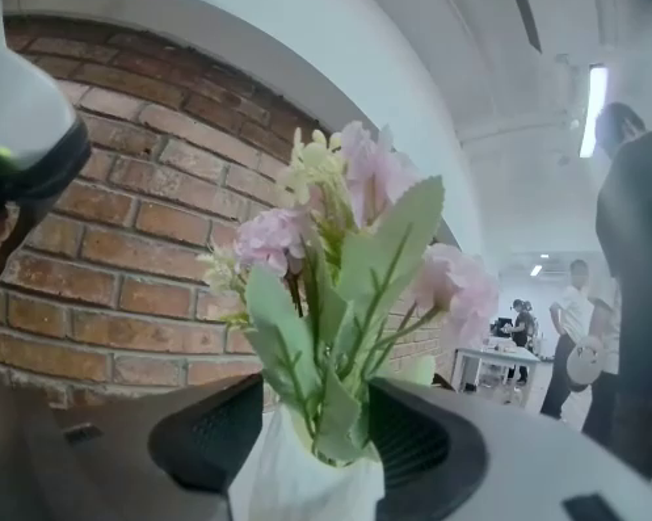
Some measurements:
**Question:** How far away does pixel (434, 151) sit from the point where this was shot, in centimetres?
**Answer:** 79.3 centimetres

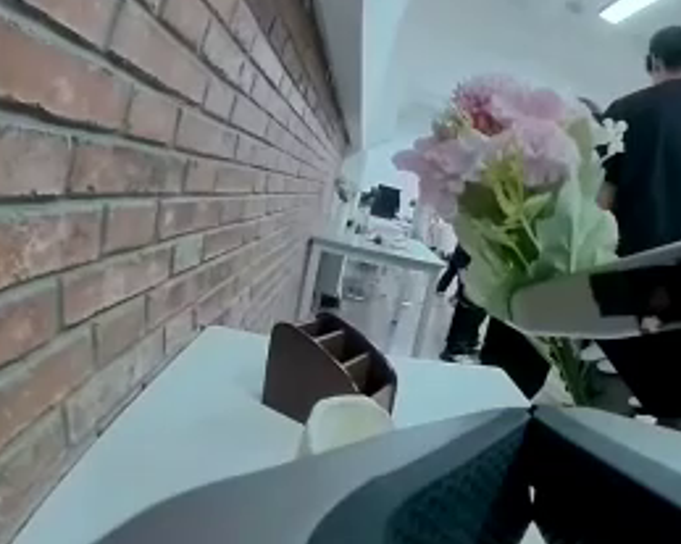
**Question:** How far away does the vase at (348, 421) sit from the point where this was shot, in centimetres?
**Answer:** 21.0 centimetres

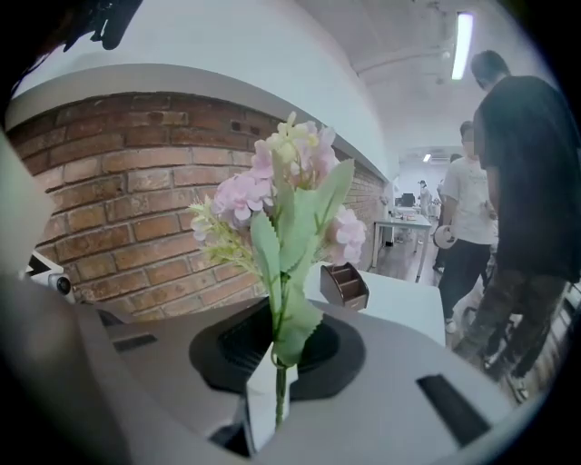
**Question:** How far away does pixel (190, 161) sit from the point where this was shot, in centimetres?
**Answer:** 29.9 centimetres

